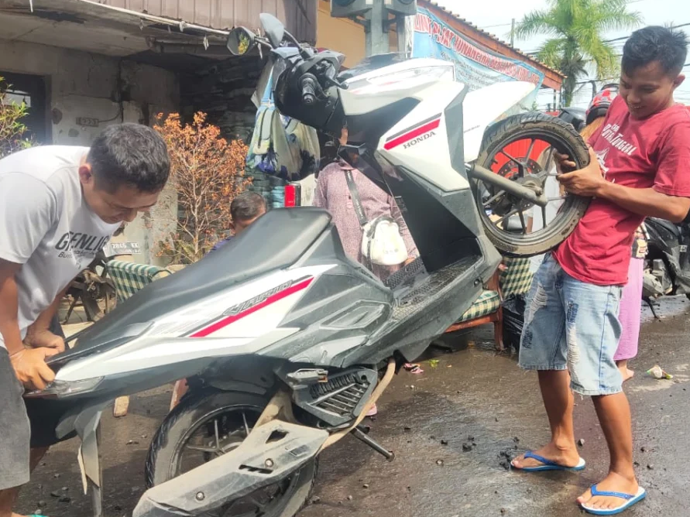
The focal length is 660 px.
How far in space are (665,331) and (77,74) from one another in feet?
23.2

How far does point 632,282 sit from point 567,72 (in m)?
21.5

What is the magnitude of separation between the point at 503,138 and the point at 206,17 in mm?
4860

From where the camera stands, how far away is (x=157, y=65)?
860 cm

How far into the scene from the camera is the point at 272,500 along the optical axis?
8.18 ft

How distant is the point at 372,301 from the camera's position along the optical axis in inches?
99.4

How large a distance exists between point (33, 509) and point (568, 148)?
284 cm

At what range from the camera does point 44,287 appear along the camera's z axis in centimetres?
226

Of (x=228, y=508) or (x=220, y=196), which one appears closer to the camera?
(x=228, y=508)

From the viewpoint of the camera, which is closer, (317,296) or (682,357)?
(317,296)

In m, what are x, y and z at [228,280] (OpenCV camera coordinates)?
(-0.40, 0.08, 2.27)

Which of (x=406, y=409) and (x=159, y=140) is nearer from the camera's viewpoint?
(x=159, y=140)

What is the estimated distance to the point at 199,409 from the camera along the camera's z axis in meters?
2.31

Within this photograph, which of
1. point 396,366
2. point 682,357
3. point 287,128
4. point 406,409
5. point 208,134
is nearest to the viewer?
point 396,366

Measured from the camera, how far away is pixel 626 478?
115 inches

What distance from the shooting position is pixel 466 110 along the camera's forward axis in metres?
2.98

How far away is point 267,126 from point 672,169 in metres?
1.77

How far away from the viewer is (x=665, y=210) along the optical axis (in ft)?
8.92

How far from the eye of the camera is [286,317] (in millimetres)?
2278

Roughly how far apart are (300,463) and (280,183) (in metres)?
6.21

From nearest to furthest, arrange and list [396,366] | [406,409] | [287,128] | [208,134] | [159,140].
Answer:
[159,140] → [396,366] → [287,128] → [406,409] → [208,134]

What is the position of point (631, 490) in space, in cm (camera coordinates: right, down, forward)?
(126, 102, 290)

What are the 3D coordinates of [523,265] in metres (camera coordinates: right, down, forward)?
(1.59, 0.06, 5.88)
